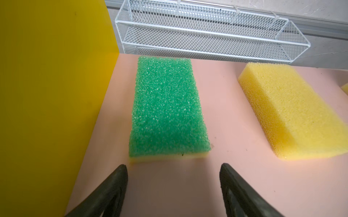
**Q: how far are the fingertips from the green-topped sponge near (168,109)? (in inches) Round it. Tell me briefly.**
2 inches away.

